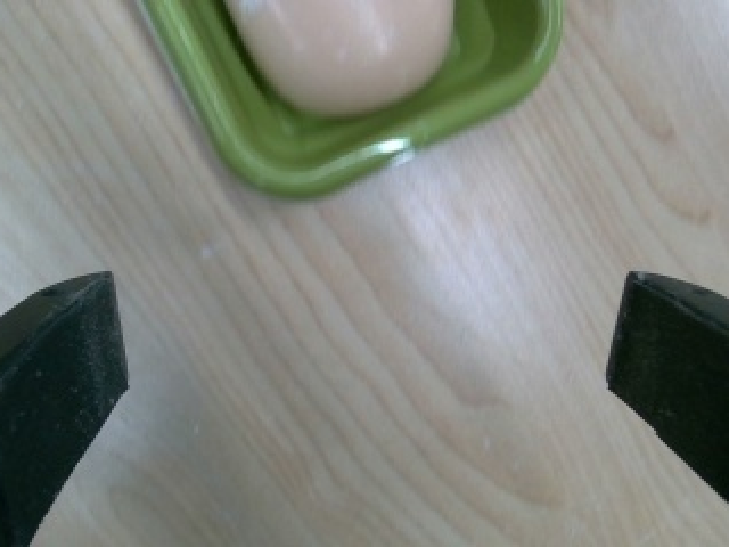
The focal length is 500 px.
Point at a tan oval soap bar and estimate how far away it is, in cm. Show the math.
Position in the image: (347, 53)
Edges: (254, 58), (443, 58)
Span in pixels = 443 - 254 = 189 px
Physical span ≈ 4.6 cm
Depth = focal length · physical span / span in pixels = 500 · 4.6 / 189 = 12.2 cm
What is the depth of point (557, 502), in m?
0.182
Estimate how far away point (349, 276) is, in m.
0.161
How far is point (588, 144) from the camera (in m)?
0.162
